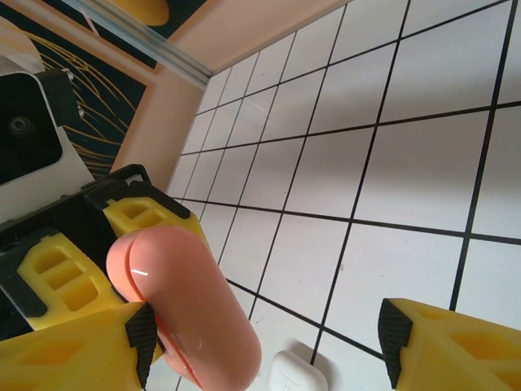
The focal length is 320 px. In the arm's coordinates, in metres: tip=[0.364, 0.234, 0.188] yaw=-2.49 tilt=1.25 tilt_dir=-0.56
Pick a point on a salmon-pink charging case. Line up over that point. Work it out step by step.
Salmon-pink charging case: pixel (161, 266)
Where the gripper would land: (486, 372)
Error right in the picture ~ -0.009 m
Error up in the picture ~ 0.009 m
Picture right, in the arm's axes = (cos(yaw), sin(yaw)) = (cos(-2.49), sin(-2.49)) = (-0.795, -0.606)
Picture up, in the arm's axes = (-sin(yaw), cos(yaw)) = (0.606, -0.795)
Move = error right * picture right + error up * picture up = -0.009 * (-0.795, -0.606) + 0.009 * (0.606, -0.795) = (0.013, -0.002) m
Goal = tip + move = (0.364, 0.234) + (0.013, -0.002) = (0.377, 0.232) m
Length of the move = sqrt(0.013**2 + (-0.002)**2) = 0.013 m
Lined up before the move (within 0.02 m)? 0.013 < 0.02, so yes
